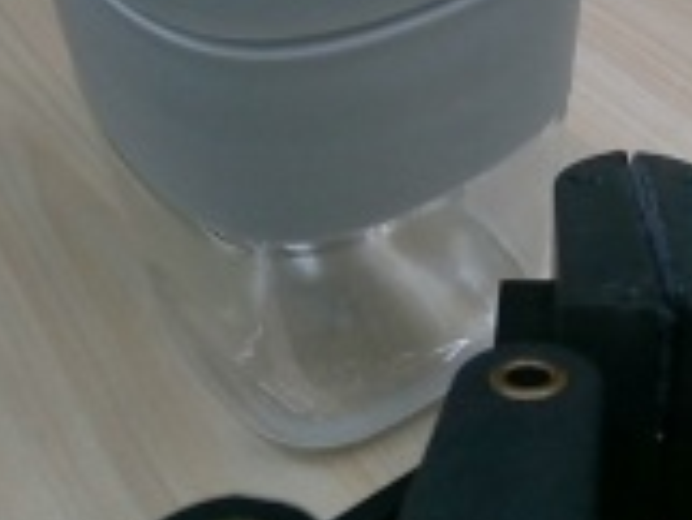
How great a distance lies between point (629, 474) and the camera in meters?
0.08

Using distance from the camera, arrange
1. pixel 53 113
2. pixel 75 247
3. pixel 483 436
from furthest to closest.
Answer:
pixel 53 113, pixel 75 247, pixel 483 436

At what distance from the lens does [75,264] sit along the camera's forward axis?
8.99 inches

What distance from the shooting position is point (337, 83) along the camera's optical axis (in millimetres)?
118

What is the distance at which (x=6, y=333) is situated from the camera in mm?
218

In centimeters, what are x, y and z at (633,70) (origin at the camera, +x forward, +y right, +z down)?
(26.0, 8.4, -5.5)

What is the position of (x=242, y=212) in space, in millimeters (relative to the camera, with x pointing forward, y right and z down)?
(135, -13, -7)

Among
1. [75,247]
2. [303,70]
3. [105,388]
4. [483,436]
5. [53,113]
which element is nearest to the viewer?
[483,436]

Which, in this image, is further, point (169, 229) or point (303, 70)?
point (169, 229)

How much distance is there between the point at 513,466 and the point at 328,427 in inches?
5.33

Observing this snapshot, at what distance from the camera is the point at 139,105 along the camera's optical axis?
131 millimetres

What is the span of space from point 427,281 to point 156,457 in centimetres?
6.7

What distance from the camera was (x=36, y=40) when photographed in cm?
27.9

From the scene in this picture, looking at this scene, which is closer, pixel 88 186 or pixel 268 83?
pixel 268 83

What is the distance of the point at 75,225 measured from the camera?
236 mm

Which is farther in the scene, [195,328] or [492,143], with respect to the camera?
[195,328]

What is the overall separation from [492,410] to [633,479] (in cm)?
1.9

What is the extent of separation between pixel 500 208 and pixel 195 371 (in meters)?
0.08

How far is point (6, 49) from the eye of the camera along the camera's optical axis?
27.8 centimetres

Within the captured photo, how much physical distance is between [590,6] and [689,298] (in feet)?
0.74

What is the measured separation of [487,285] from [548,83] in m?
0.08

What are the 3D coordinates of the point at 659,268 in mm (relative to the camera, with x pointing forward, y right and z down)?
(81, 28, 1)

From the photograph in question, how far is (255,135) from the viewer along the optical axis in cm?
12.4
